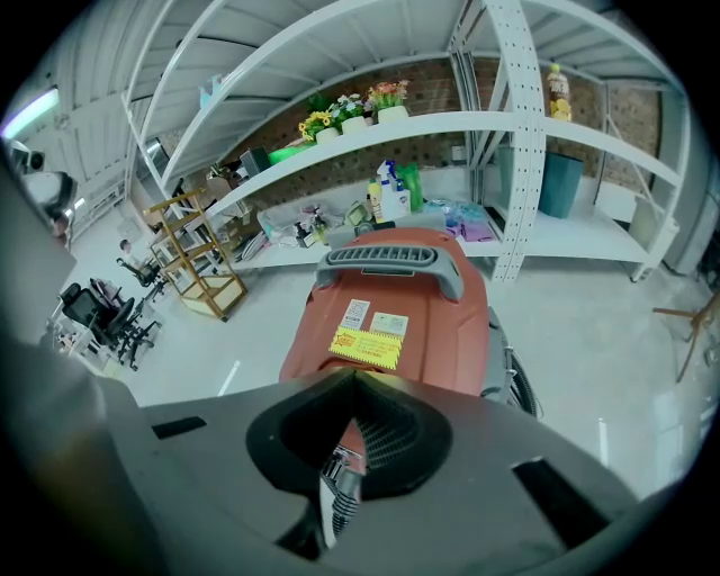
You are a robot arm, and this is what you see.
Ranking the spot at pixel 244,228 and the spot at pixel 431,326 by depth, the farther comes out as the spot at pixel 244,228.
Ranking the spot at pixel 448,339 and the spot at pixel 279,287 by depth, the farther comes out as the spot at pixel 279,287.
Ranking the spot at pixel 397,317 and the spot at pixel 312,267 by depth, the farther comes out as the spot at pixel 312,267.
